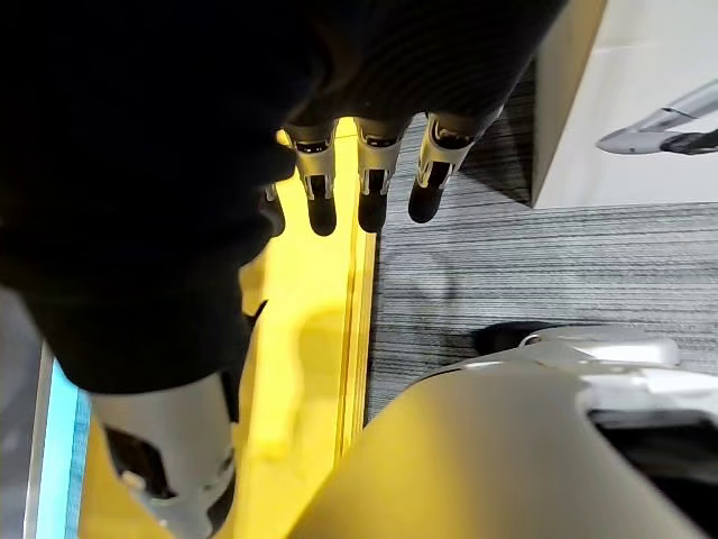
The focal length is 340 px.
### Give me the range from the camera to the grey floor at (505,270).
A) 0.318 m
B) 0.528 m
B)

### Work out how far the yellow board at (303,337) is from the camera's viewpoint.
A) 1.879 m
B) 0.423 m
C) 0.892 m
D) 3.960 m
B)

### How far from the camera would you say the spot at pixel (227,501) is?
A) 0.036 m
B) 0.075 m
B)

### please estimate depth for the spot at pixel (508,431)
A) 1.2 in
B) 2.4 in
B)

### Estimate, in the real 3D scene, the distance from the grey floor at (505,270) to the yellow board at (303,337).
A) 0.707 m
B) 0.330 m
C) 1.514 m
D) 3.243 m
B)

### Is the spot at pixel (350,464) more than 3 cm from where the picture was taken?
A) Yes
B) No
A)

